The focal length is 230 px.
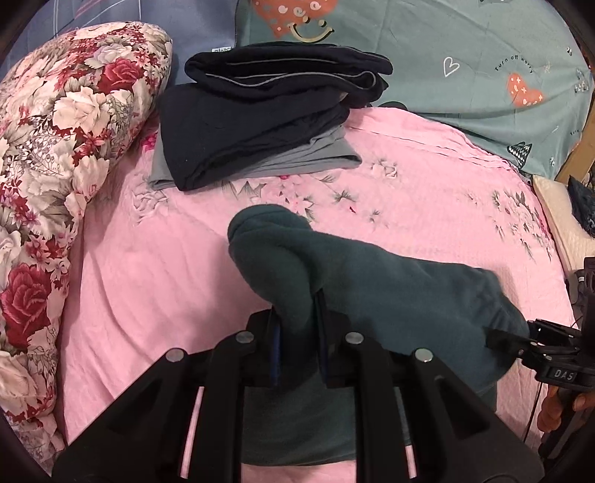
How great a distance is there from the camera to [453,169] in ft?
1.100

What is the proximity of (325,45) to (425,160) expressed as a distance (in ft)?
0.803

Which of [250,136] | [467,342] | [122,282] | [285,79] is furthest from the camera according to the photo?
[285,79]

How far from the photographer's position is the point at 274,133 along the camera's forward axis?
0.706ft

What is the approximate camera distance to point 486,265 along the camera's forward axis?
0.230 m

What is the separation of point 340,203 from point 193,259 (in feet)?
0.528

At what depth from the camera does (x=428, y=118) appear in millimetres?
373

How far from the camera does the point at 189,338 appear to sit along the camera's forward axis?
0.484 feet

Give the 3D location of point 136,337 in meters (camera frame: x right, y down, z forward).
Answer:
(-0.128, 0.081, 0.136)

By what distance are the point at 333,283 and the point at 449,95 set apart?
1.576 feet

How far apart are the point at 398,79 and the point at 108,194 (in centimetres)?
53.0

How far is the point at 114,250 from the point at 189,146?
0.129 metres

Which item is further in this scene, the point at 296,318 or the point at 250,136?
the point at 250,136

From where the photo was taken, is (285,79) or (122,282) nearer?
(122,282)

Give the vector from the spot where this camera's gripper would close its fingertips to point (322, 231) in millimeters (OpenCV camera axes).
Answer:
(25, -40, 91)

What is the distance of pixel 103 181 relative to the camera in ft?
0.620

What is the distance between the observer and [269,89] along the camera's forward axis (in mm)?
224

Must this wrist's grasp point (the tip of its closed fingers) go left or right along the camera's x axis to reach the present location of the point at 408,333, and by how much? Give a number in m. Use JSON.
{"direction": "right", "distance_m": 0.077}

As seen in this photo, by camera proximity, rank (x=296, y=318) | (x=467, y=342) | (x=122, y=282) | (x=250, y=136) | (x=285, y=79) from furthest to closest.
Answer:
1. (x=285, y=79)
2. (x=250, y=136)
3. (x=122, y=282)
4. (x=467, y=342)
5. (x=296, y=318)

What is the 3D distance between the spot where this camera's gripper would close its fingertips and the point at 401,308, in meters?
0.073

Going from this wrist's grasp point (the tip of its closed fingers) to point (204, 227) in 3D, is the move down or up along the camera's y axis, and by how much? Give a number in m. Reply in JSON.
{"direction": "up", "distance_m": 0.043}

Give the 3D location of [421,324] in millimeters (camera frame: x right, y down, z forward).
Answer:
(88, 62, 137)

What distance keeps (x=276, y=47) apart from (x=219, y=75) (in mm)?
79

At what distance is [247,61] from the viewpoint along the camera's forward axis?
0.677 ft

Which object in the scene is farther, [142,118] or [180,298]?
[142,118]

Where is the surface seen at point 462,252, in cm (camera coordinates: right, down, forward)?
(21.0, 2.0, 23.6)

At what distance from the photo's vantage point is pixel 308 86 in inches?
8.70
